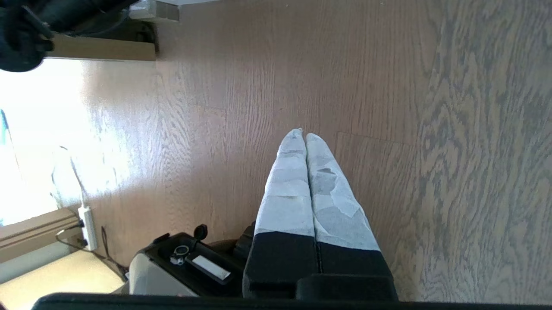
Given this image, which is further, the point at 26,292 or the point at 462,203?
the point at 26,292

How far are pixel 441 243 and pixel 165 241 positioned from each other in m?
0.439

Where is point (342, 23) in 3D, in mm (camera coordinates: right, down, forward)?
(97, -202, 423)

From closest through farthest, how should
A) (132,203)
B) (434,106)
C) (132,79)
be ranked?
(434,106) → (132,79) → (132,203)

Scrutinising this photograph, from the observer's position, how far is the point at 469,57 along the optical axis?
0.343 metres

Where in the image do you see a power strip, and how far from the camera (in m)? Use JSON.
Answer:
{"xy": [89, 228], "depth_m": 1.244}

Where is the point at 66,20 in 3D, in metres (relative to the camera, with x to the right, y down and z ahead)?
(-0.253, -0.163, 0.328)

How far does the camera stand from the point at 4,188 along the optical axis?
179.9 cm

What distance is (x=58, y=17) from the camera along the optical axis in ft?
1.057

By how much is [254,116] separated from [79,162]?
1050 millimetres

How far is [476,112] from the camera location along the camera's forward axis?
351 millimetres

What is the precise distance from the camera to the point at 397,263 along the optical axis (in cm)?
46.0

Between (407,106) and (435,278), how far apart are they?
0.269 m

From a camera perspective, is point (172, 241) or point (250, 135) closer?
point (172, 241)

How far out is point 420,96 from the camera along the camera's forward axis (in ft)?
1.262

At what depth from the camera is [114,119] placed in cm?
92.6

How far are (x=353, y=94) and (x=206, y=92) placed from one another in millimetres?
345

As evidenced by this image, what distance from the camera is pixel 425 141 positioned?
394 millimetres
